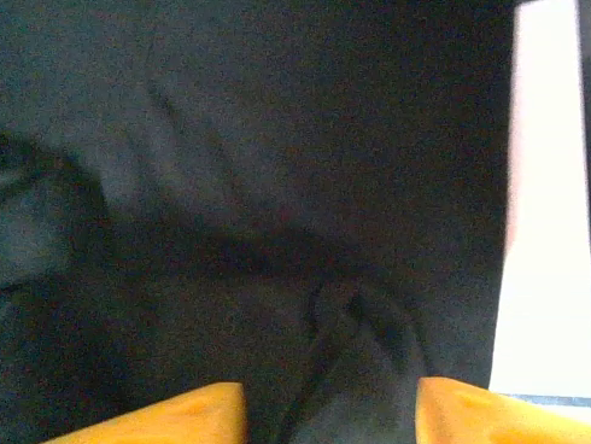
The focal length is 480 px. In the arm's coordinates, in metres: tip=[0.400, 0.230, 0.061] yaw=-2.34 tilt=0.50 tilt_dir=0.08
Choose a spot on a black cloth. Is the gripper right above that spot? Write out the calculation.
Black cloth: pixel (243, 164)
Going straight down, the gripper lands at: (373, 350)
Gap right in the image ~ -0.037 m
Gap up in the image ~ 0.047 m
Image right, in the arm's axes = (cos(yaw), sin(yaw)) = (cos(-2.34), sin(-2.34)) = (-0.696, -0.718)
Image up, in the arm's axes = (-sin(yaw), cos(yaw)) = (0.718, -0.696)
Move = gap right * image right + gap up * image up = -0.037 * (-0.696, -0.718) + 0.047 * (0.718, -0.696) = (0.059, -0.006) m
New position = tip + move = (0.400, 0.230) + (0.059, -0.006) = (0.459, 0.224) m
Length of the move = sqrt(0.059**2 + (-0.006)**2) = 0.059 m
Lined up (within 0.02 m)? 0.059 >= 0.02, so no
